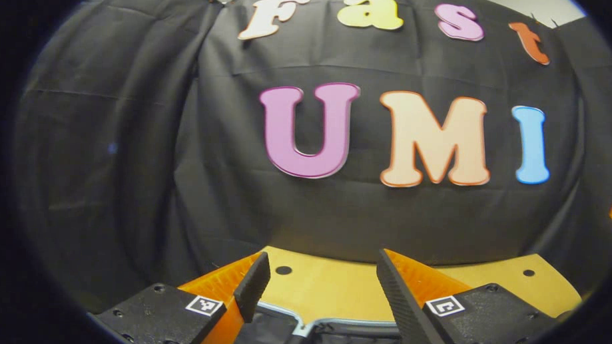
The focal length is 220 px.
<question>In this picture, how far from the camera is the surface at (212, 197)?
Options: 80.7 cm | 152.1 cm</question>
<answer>80.7 cm</answer>
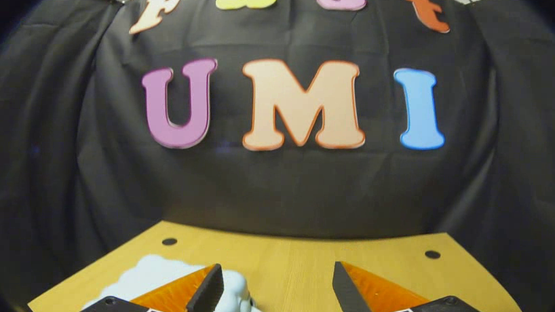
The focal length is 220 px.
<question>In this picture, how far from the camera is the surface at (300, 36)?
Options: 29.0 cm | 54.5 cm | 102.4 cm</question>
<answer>54.5 cm</answer>
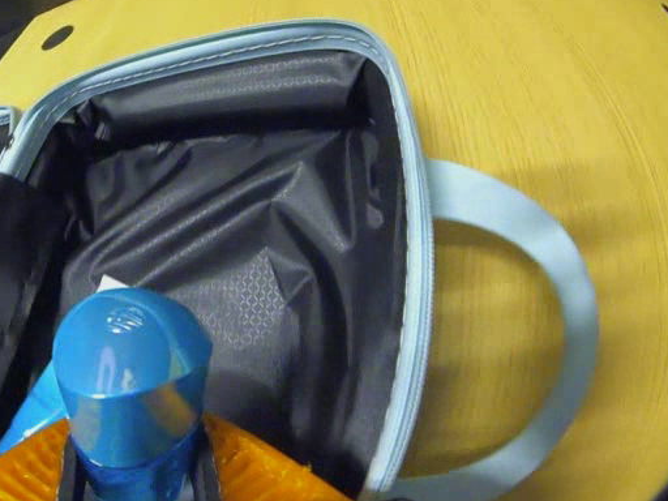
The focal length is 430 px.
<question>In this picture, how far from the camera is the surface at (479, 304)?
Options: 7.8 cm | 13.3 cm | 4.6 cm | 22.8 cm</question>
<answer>22.8 cm</answer>
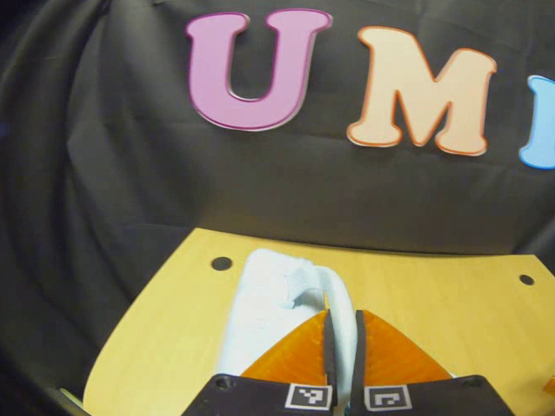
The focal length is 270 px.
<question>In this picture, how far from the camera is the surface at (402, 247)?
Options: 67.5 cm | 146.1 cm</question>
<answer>67.5 cm</answer>
